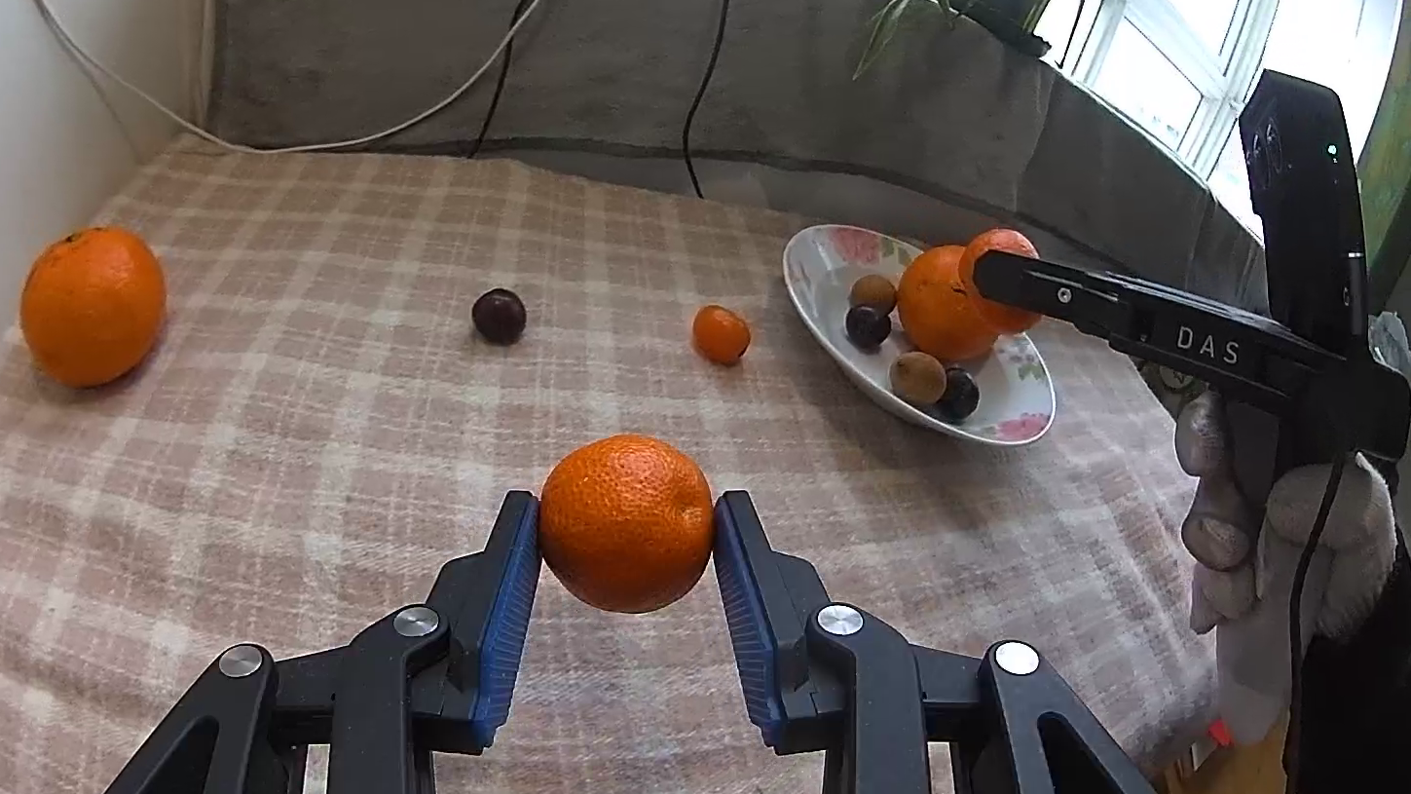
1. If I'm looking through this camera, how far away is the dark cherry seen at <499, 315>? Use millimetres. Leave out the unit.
253
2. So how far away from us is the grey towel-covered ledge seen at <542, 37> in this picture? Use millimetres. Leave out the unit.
345
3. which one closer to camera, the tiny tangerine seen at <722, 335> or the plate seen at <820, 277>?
tiny tangerine
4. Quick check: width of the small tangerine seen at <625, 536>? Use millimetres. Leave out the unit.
33
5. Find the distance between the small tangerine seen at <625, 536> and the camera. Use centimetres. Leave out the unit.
10.4
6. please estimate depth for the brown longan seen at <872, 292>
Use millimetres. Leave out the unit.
327
